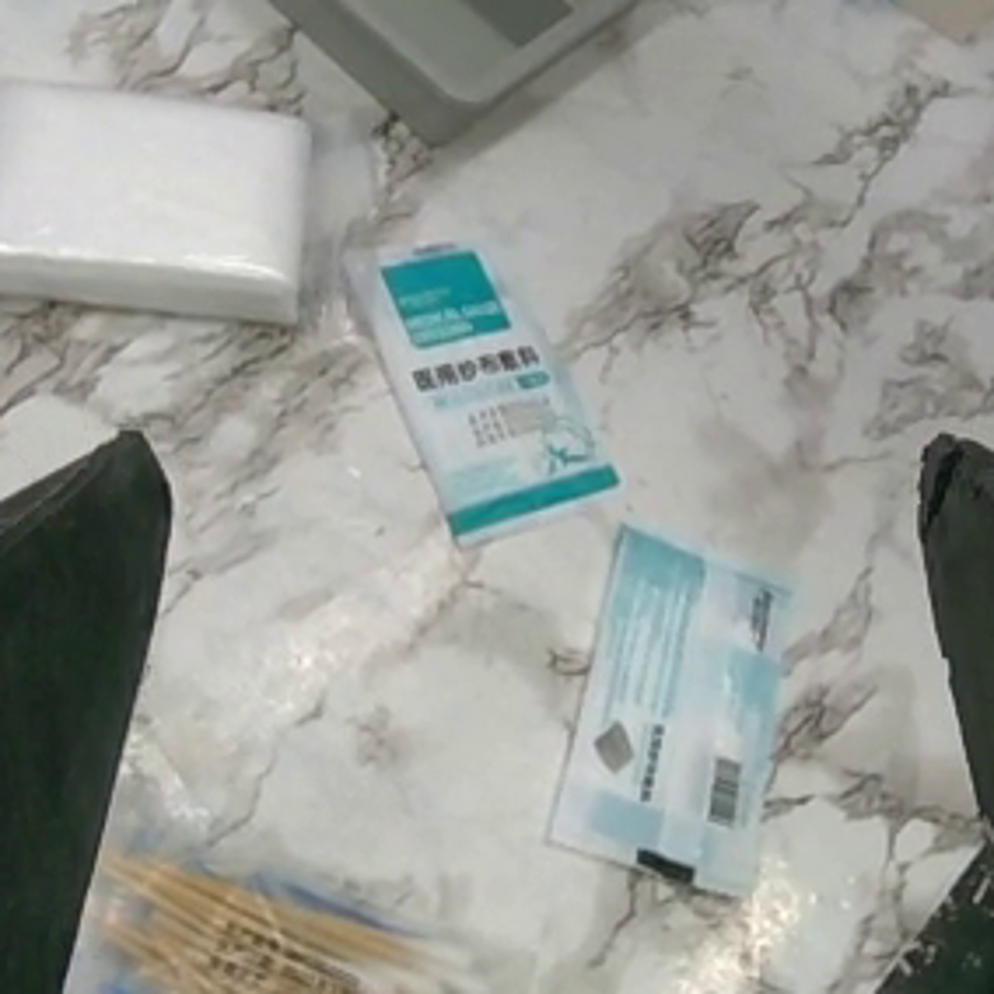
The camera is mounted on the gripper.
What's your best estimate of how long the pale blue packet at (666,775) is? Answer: From one end to the other, the pale blue packet at (666,775) is roughly 96 mm.
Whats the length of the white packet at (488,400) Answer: At its longest, the white packet at (488,400) measures roughly 98 mm.
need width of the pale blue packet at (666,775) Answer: The pale blue packet at (666,775) measures 59 mm across.
